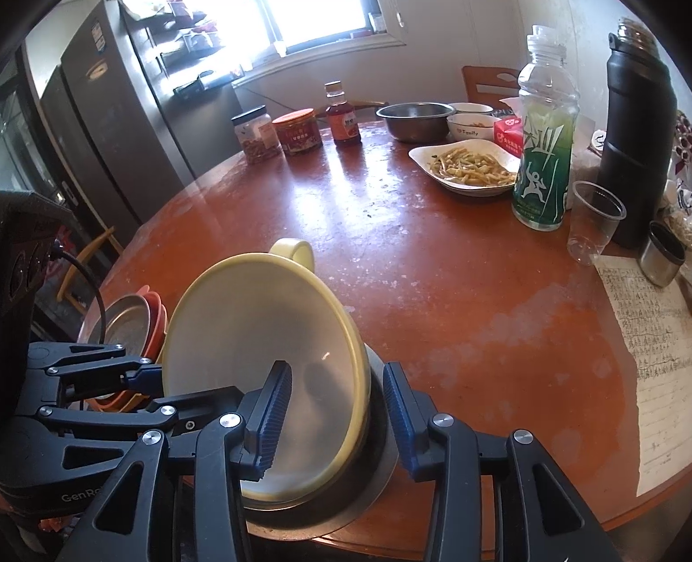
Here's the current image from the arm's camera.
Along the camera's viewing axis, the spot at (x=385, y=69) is 103.0 centimeters out.
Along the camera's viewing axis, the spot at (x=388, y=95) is 112.8 centimeters out.
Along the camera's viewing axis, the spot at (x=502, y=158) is 35.1 centimeters out.
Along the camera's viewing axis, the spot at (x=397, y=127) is 47.2 centimeters out.
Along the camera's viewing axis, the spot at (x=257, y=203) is 44.7 centimeters out.
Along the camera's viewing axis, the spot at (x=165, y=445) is 5.7 centimeters out.
